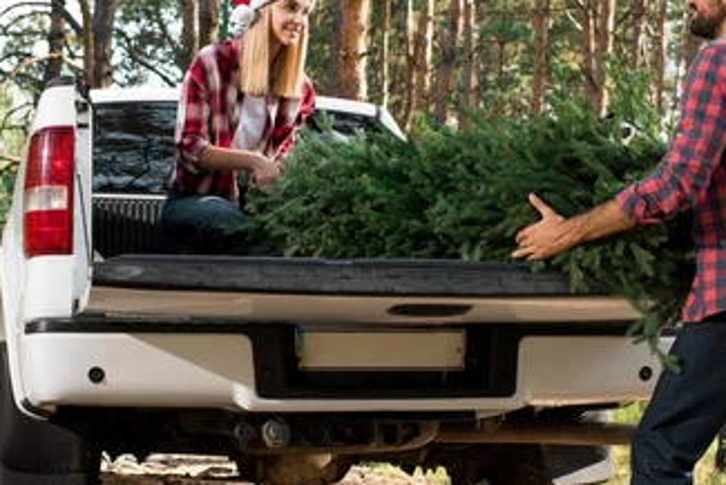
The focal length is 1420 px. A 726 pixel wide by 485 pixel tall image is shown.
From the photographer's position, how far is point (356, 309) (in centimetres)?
423

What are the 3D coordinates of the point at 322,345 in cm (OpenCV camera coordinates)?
(-13, 32, 447)

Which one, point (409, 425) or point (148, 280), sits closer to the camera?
point (148, 280)

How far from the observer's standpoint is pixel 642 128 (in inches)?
169

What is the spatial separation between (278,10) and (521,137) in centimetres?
142

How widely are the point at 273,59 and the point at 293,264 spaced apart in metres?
1.67

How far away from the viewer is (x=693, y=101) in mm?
3755

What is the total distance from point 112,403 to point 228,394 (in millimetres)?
358

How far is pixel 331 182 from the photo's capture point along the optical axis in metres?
4.70

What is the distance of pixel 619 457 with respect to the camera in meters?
12.8

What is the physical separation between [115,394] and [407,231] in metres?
1.03

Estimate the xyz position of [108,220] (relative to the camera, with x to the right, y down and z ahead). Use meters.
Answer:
(-1.07, -0.09, 5.96)

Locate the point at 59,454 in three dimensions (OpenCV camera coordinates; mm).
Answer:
(-1035, 723, 4814)

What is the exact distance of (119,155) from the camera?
629 cm

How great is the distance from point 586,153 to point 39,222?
5.55 ft

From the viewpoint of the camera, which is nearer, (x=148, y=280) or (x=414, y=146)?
(x=148, y=280)

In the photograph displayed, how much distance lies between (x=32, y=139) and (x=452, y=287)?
149 centimetres

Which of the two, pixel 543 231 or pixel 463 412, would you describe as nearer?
pixel 543 231

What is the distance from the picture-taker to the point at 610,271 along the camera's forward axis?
13.1 ft

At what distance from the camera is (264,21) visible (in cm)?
539

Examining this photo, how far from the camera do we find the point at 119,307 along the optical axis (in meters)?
4.12
